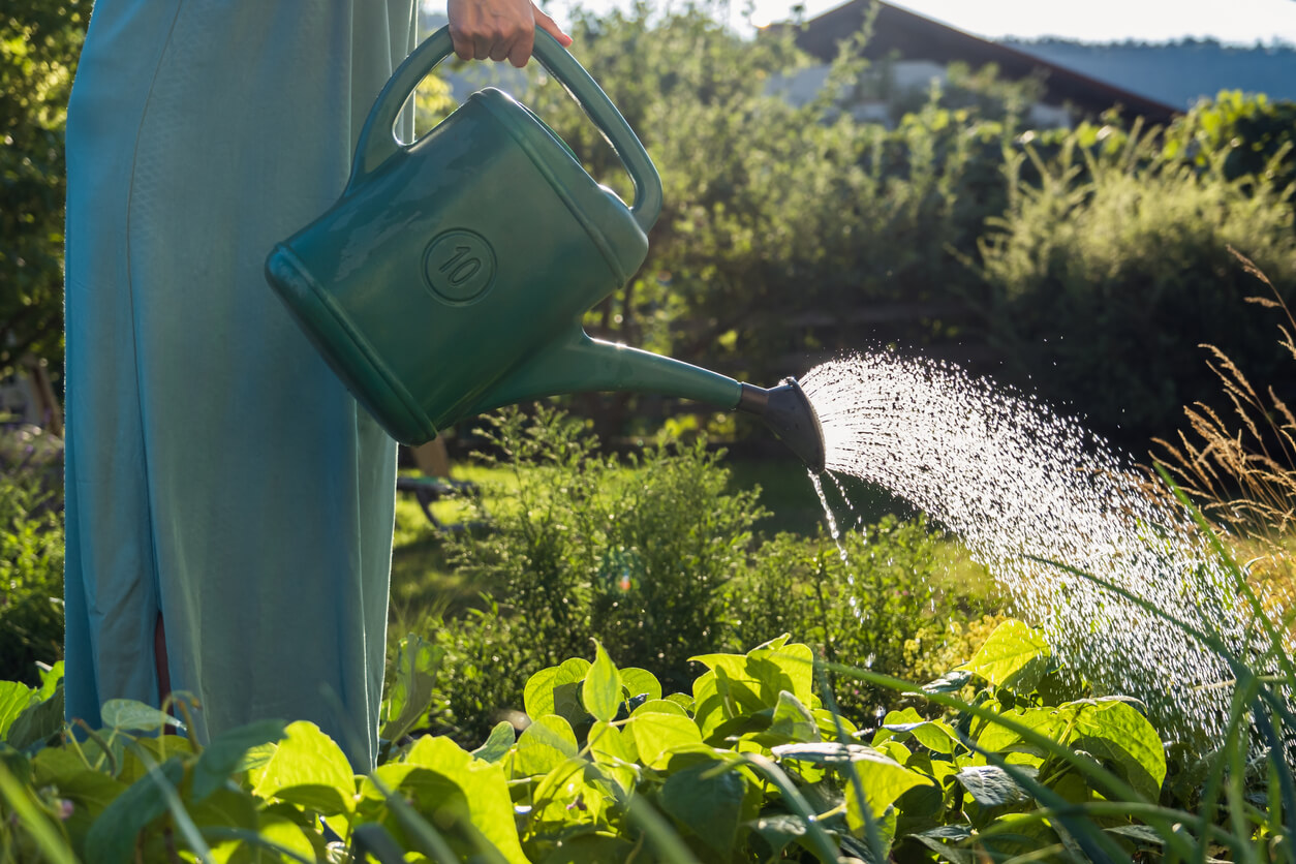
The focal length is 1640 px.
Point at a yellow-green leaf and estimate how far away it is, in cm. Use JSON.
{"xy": [307, 772], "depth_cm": 122.2}
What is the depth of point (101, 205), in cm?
151.3
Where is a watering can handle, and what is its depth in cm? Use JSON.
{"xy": [557, 67], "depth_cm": 155.4}
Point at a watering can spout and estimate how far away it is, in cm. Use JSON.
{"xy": [607, 374], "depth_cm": 155.3}
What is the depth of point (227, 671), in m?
1.566
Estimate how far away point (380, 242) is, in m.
1.430
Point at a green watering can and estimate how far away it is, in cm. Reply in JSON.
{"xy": [491, 265], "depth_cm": 145.3}
